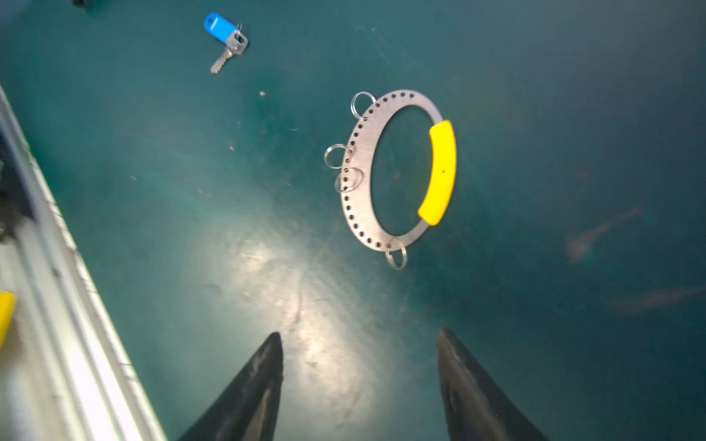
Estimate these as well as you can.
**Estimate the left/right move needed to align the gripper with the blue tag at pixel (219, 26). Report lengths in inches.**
Left by 6 in

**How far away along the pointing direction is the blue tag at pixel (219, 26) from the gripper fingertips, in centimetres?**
29 cm

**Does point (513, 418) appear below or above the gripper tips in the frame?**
Below

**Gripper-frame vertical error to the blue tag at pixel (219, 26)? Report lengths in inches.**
Up by 5 in

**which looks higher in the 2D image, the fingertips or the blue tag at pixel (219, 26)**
The blue tag at pixel (219, 26)

